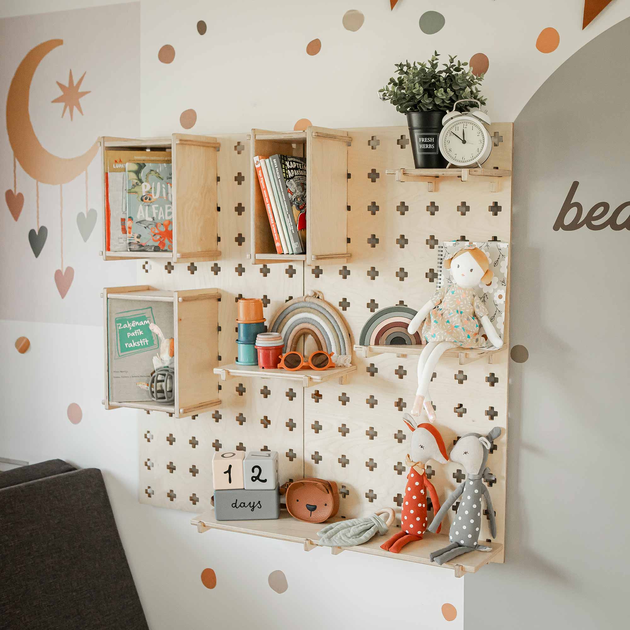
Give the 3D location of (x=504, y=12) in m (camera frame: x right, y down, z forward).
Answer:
(0.46, -0.73, 1.63)

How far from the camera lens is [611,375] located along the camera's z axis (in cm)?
160

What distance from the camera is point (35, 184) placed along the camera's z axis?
227 centimetres

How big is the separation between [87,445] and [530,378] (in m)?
1.47

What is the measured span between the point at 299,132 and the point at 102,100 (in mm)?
828

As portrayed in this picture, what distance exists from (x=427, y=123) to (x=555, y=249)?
437mm

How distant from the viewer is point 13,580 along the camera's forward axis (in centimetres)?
189

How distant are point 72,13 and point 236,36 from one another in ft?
2.07

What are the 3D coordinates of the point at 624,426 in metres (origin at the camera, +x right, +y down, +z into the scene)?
(0.74, 0.26, 1.59)

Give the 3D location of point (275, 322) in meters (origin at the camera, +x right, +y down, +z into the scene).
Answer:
(-0.11, 0.02, 1.91)

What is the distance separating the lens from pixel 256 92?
1916 mm

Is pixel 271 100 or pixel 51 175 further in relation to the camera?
pixel 51 175

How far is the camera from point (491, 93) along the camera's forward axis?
1656 millimetres

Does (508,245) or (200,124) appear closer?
(508,245)

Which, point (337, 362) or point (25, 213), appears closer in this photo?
point (337, 362)

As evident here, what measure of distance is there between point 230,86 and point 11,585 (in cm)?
154

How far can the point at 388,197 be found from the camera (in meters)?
1.77

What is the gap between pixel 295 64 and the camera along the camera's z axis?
186cm

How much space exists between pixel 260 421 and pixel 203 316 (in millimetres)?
352

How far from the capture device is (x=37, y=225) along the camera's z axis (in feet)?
7.48

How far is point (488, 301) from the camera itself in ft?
5.43
